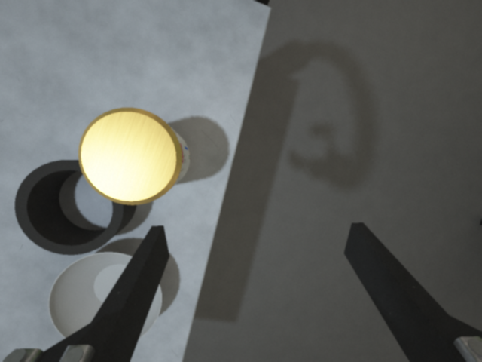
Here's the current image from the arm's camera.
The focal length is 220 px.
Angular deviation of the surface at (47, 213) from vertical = 0 degrees
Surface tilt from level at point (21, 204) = 0 degrees
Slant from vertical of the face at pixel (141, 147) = 90 degrees
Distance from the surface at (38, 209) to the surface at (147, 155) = 157 mm
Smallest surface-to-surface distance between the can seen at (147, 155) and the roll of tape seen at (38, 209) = 6 mm
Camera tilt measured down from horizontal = 79 degrees
